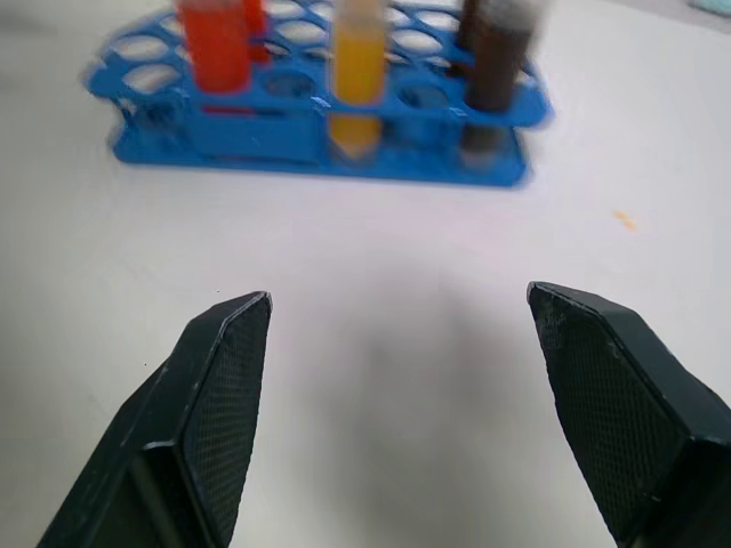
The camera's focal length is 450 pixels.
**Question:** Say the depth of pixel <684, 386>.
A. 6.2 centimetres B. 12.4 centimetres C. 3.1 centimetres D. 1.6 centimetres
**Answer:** A. 6.2 centimetres

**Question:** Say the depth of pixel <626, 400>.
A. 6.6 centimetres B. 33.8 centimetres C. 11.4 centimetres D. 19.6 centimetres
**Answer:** A. 6.6 centimetres

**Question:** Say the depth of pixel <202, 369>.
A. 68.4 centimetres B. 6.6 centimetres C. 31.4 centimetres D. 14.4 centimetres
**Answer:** B. 6.6 centimetres

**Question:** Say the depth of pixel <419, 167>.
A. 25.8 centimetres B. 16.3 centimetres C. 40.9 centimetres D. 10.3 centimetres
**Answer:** A. 25.8 centimetres

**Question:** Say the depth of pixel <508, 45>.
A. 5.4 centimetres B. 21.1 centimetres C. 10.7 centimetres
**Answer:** B. 21.1 centimetres

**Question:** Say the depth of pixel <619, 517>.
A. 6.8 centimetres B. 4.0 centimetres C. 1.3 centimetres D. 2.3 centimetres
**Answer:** A. 6.8 centimetres

